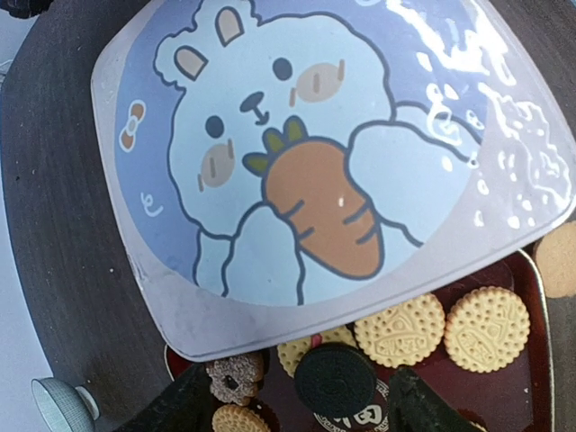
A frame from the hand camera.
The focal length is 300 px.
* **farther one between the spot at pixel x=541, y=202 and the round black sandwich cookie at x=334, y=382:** the round black sandwich cookie at x=334, y=382
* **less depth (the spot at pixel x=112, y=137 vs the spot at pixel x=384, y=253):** the spot at pixel x=384, y=253
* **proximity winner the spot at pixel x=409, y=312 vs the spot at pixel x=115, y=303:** the spot at pixel x=409, y=312
